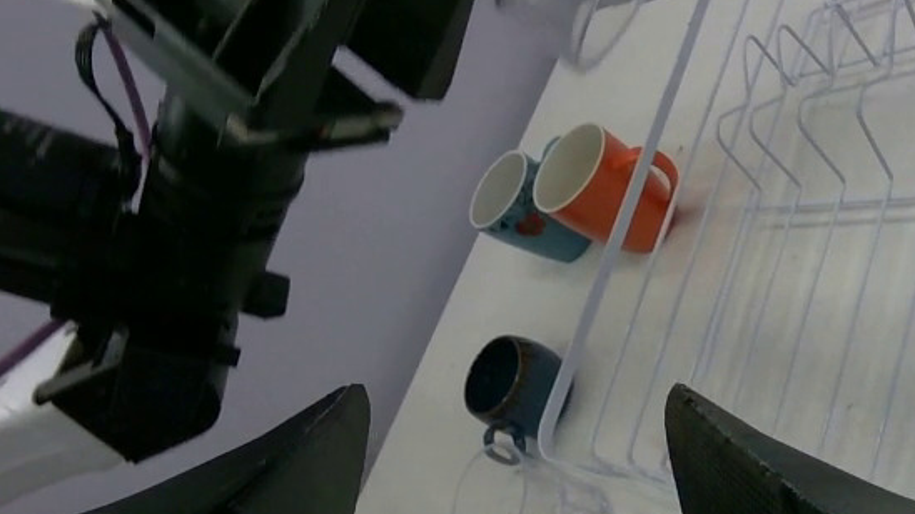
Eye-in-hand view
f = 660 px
Q: In camera-relative terms, what left/right, up/down and forward/back movement carries the dark blue mug at (515, 382) to the position of the light blue mug at (510, 211)? (Unit: inches)
A: 0.2 to the left, then 5.7 up, then 1.8 forward
Q: Toward the light blue mug at (510, 211): must the rack at (874, 232) shift left or right in the frame?
A: left
Q: Down or up in the picture: which way must the rack at (874, 232) go to end up at the dark blue mug at (515, 382)?
A: down
